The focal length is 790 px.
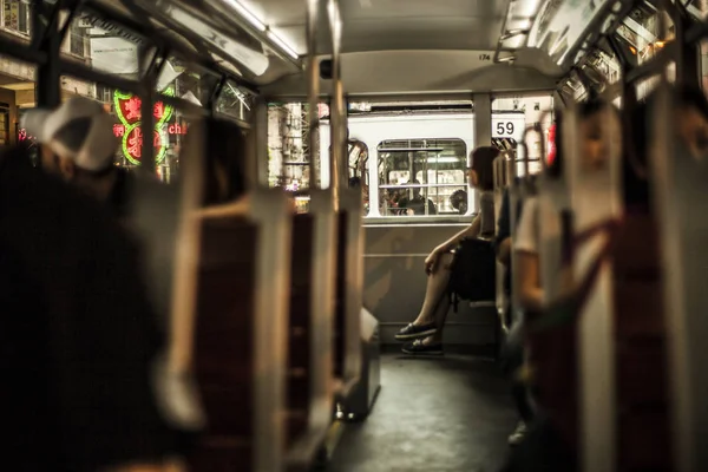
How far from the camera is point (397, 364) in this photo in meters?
6.16

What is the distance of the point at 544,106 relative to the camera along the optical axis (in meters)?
6.71

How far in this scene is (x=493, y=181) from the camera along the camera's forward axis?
559 cm

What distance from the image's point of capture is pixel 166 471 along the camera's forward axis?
1160mm

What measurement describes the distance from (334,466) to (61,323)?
2703mm

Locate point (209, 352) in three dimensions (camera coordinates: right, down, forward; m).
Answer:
(-0.45, 0.36, 2.45)

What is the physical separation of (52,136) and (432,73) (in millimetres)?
5027

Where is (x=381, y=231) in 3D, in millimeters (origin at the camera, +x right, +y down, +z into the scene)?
(242, -36, 6844)

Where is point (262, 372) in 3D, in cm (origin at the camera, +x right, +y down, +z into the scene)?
(-28, 41, 236)

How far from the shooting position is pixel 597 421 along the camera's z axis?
71.2 inches

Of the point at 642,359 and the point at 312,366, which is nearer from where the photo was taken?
the point at 642,359

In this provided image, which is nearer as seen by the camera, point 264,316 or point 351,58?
point 264,316

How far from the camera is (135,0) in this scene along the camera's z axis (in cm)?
429

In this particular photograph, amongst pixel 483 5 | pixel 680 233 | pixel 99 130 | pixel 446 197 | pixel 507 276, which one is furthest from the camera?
pixel 446 197

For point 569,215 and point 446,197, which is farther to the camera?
point 446,197

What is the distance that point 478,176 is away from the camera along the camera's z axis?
219 inches

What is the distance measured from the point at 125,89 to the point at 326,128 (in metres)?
2.60

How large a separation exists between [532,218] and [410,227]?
4.68m

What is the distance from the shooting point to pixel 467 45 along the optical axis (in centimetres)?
668

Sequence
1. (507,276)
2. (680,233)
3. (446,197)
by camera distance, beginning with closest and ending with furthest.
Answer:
(680,233) < (507,276) < (446,197)

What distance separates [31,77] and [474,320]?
4150 mm

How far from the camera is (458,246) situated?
238 inches

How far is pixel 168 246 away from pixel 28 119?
110cm
